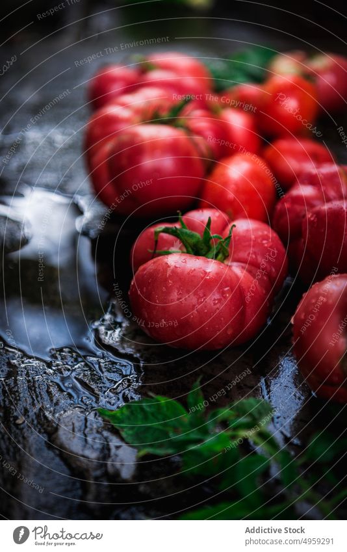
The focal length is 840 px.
From this vantage point, how far off is the green leaf located at 151,424? In cm, please. Digits only.
44.1
Compute the depth of the ripe tomato with green stem located at 206,281 in camera coordinates. In cm, please. Digits only.
48.2
Need depth of the tomato stem located at 196,241 from the camera. In cm, please. Digits only.
49.8
Camera distance of point 295,82? In cm, please. Digits only.
71.9
